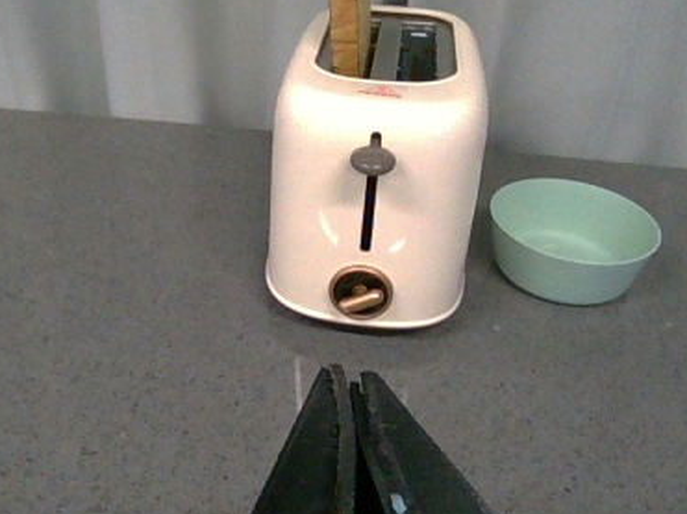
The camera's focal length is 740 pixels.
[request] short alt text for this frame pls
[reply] Toaster and bowl on gray surface
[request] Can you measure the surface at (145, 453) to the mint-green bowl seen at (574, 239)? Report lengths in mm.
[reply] 379mm
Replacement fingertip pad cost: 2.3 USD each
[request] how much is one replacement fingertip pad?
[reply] One replacement fingertip pad costs 2.3 USD.
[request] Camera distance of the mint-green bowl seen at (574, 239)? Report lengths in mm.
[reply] 605mm
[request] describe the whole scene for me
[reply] A cream-white toaster with a bread slice sticking out of the top stands on a speckled gray surface, with a pale green bowl to its right. Pale curtain-like folds hang behind them. Dark gripper fingers reach in from the bottom of the frame.
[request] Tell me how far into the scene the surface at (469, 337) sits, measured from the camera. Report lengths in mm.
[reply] 499mm
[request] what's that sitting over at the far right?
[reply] It's an empty mint-green bowl.
